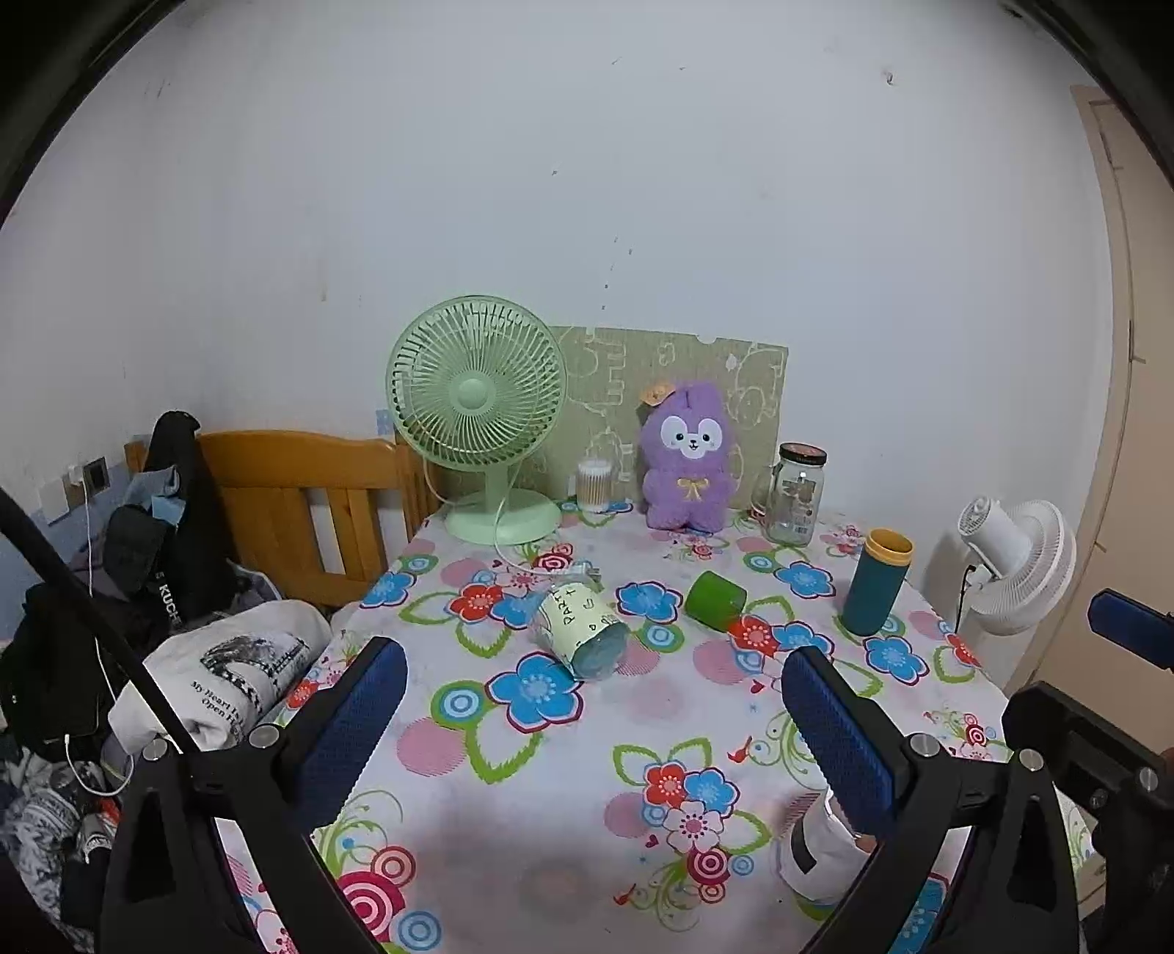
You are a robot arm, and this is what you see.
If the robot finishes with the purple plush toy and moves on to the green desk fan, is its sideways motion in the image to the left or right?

Left

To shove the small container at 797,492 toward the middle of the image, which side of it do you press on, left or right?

Right

